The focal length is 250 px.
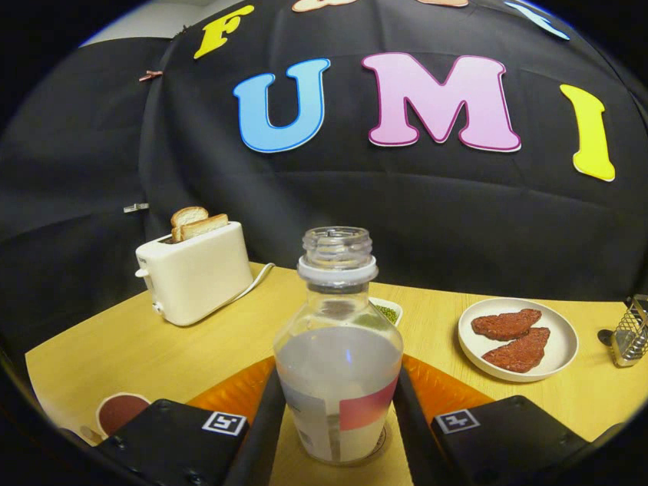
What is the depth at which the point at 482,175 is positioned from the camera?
1.415 ft

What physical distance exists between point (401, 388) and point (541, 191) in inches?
21.71

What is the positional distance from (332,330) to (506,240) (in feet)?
1.723

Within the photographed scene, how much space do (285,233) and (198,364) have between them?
45.5 centimetres

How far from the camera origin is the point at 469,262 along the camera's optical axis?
49.4cm

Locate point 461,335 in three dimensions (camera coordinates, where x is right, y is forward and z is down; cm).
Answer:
(17.4, 26.5, 13.3)

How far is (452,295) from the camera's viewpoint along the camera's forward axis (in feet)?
1.388

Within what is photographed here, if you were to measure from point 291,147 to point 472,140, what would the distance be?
0.428 m

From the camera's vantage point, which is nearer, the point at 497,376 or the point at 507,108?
the point at 497,376

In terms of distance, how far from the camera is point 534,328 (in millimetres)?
257

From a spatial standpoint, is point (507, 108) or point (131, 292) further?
point (131, 292)

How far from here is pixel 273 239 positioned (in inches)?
27.55

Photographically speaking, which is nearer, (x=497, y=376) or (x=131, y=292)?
(x=497, y=376)

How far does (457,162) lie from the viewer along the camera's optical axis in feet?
1.464

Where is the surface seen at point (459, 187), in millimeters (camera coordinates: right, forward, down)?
(281, 461, -137)

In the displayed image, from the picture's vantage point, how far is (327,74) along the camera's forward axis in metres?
0.494

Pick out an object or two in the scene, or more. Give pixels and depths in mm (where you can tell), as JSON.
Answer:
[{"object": "wire holder", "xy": [639, 331]}, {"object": "clear uncapped bottle", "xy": [338, 368]}, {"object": "wooden table", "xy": [98, 360]}, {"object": "wide ribbed orange dish", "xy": [229, 395], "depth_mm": 90}, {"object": "white toaster", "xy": [194, 276], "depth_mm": 393}, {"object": "thin pale ring", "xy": [385, 438]}]

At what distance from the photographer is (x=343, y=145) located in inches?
21.21
